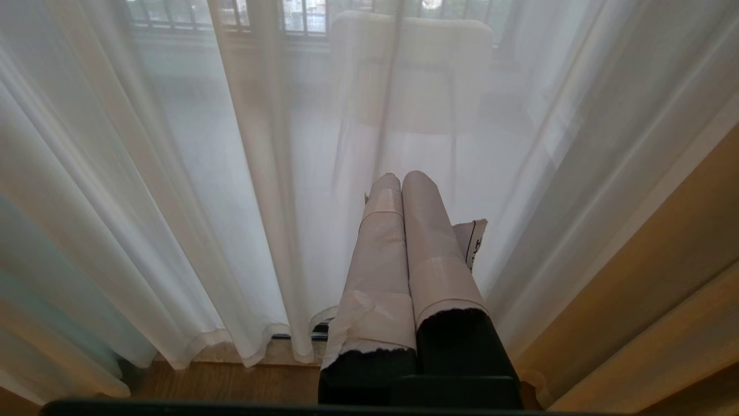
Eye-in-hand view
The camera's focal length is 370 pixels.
| the spot at [314, 353]/the spot at [443, 66] closer to camera | spot at [443, 66] |
| curtain (x, y) | [172, 173] |
| the pale chair @ [410, 70] distance from the spot at [318, 129] (inches) | 7.1 |
